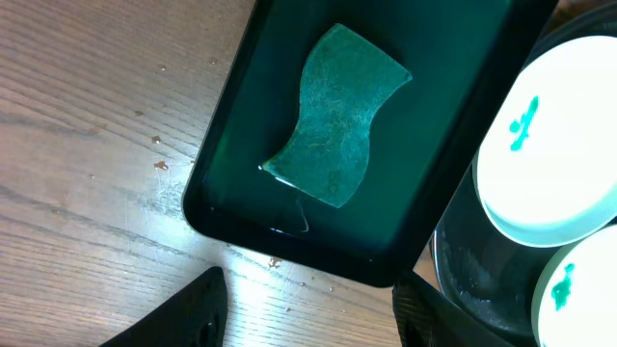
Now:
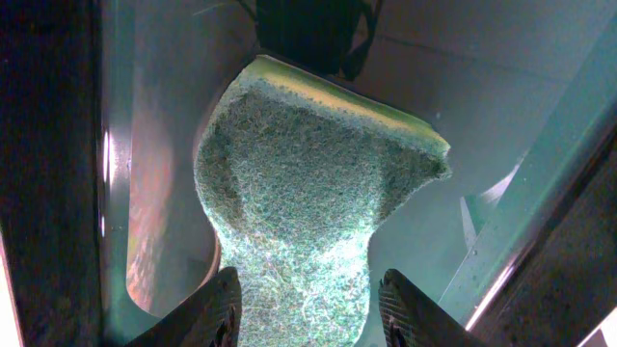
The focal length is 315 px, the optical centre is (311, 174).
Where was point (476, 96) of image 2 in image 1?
[420, 60]
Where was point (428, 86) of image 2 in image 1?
[400, 51]
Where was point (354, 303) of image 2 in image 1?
[361, 154]
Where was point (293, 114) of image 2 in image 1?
[355, 39]
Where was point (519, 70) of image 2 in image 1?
[436, 51]
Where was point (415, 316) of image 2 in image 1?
on the gripper
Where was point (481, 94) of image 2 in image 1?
[422, 59]
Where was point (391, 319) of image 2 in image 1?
on the gripper
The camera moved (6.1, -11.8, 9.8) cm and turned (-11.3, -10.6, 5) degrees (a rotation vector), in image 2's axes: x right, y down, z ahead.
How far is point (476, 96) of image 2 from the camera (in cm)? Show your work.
Same point in image 1: (420, 60)
Lens distortion: small
Without the rotation = (420, 60) rotated by (11.3, 10.6, -5) degrees = (491, -46)
Disparity in y = -46 - 96 = -142 px
Pixels from centre = -46 - 174 = -220 px
Depth = (focal length * move down - pixels from centre * move ahead) / disparity = (315 * (-11.8) - (-220) * 9.8) / (-142) = (-3717 - (-2156)) / (-142) = -1561 / (-142) = 11.0 cm
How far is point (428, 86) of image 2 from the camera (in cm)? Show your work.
Same point in image 1: (400, 51)
Lens distortion: small
Without the rotation = (400, 51) rotated by (11.3, 10.6, -5) degrees = (465, -53)
Disparity in y = -53 - 86 = -139 px
Pixels from centre = -53 - 174 = -227 px
Depth = (focal length * move down - pixels from centre * move ahead) / disparity = (315 * (-11.8) - (-227) * 9.8) / (-139) = (-3717 - (-2224.6)) / (-139) = -1492.4 / (-139) = 10.7 cm
